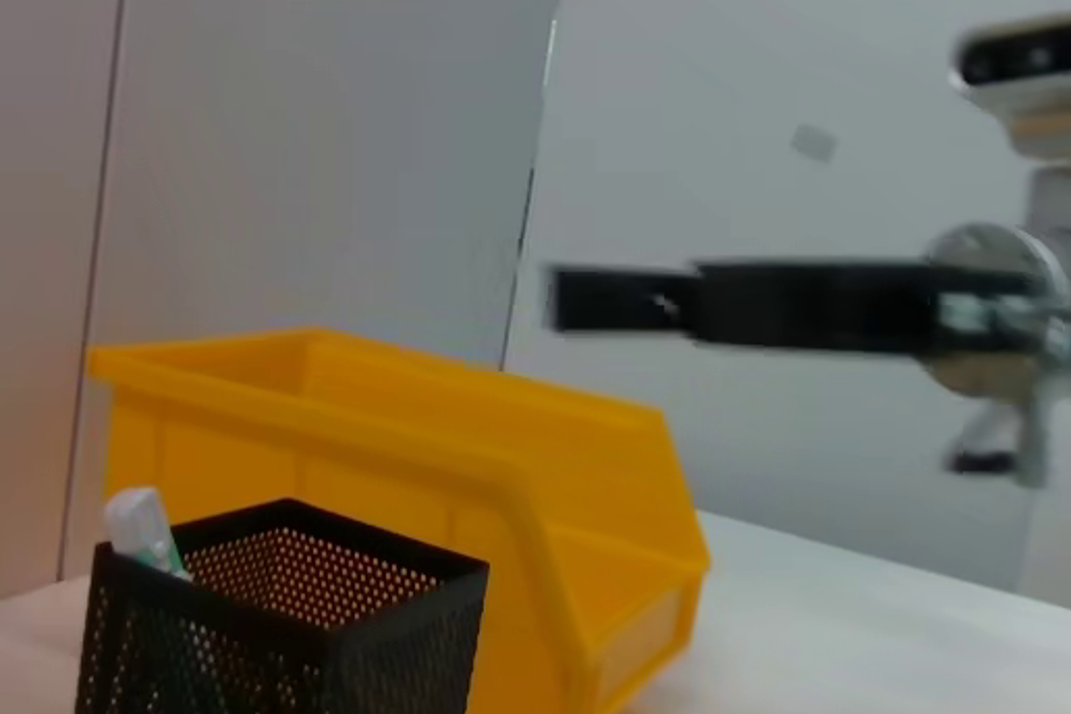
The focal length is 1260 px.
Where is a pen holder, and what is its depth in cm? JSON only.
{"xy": [266, 694], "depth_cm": 29.0}
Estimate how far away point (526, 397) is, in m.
0.57
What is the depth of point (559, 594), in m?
0.42
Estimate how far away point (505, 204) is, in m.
0.91
